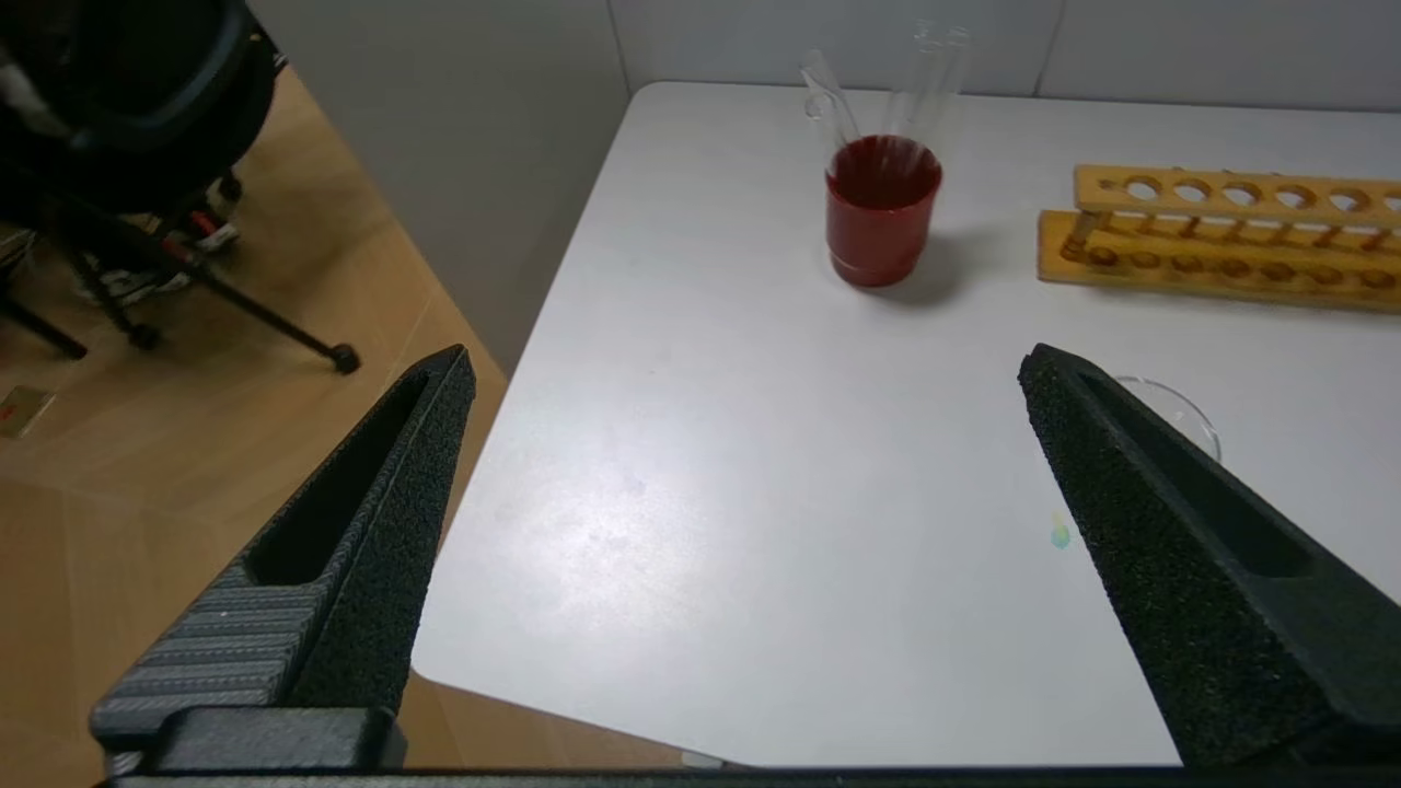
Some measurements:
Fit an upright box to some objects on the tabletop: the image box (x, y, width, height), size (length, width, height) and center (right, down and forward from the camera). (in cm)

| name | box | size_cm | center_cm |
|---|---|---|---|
| red cup | [826, 135, 116, 152] | [8.2, 7.8, 9.1] | [13.7, -13.4, 54.4] |

